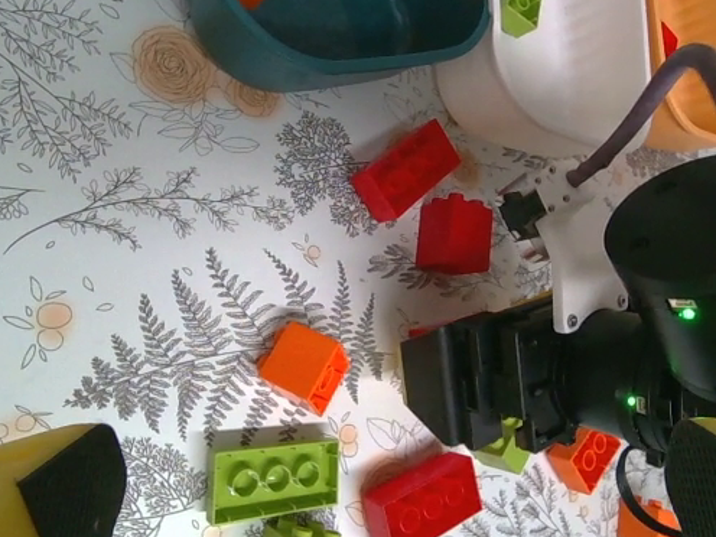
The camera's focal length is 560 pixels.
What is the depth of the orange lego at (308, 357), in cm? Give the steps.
True span ~ 3.3 cm
Edge pixels: (286, 395), (323, 334)
Span in the image = sqrt((323 - 286)**2 + (395 - 334)**2) = 71 px
Depth = focal length * true span / span in the image = 560 * 3.3 / 71 = 26.0 cm
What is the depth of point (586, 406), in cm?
24.4
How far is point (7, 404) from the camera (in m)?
0.221
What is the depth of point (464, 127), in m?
0.362
